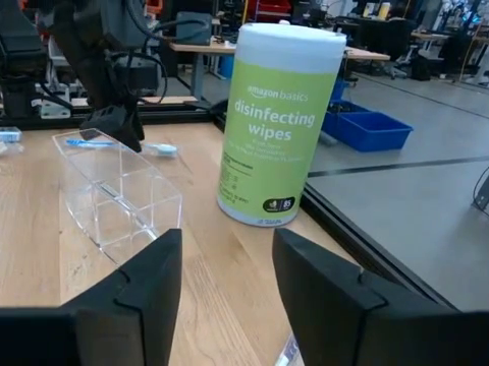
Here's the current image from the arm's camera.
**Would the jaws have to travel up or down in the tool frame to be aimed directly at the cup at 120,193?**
down

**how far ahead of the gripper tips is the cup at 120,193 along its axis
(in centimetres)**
about 29.8 cm

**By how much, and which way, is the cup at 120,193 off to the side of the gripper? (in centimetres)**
left 10.8 cm

